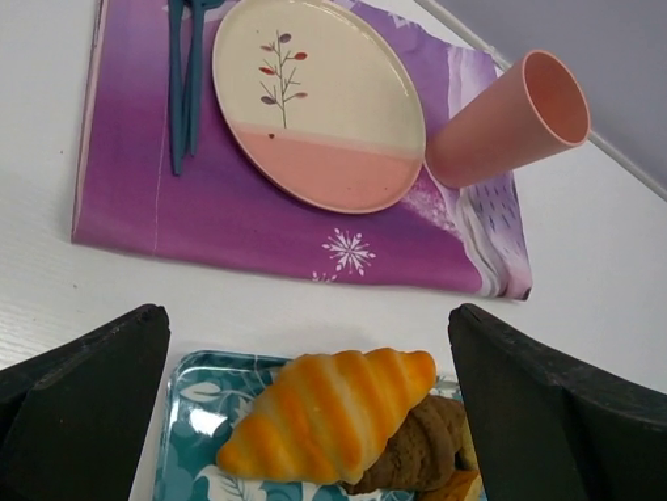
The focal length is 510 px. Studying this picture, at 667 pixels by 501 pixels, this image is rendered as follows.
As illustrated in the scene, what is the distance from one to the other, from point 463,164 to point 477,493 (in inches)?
10.82

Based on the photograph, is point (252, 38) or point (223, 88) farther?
point (252, 38)

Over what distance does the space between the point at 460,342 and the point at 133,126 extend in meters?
0.279

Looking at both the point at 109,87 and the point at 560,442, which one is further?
the point at 109,87

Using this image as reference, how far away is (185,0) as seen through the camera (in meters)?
0.391

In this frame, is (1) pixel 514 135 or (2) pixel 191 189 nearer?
(2) pixel 191 189

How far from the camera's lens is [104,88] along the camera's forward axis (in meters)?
0.332

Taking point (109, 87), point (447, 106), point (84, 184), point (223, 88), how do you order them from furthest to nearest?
point (447, 106)
point (223, 88)
point (109, 87)
point (84, 184)

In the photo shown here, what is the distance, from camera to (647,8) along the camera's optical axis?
0.563m

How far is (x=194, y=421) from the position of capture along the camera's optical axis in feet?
1.017

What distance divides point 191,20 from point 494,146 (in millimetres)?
263

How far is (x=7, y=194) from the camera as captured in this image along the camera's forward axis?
0.955 feet

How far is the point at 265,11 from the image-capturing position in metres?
0.430

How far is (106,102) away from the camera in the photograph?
0.331m

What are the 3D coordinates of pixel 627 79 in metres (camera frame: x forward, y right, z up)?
(0.649, 0.372, 0.216)

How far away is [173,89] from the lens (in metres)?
0.362

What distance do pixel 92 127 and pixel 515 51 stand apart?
0.532 metres

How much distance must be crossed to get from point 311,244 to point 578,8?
0.442 meters

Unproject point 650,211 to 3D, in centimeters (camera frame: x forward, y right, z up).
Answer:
(73.9, 45.8, 5.6)

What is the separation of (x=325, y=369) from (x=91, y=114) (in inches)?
8.57

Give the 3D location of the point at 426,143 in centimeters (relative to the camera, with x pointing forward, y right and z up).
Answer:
(50.4, 9.1, 10.4)

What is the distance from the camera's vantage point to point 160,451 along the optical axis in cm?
29.3

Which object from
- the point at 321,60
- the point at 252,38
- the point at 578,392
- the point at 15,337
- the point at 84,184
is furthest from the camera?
the point at 321,60
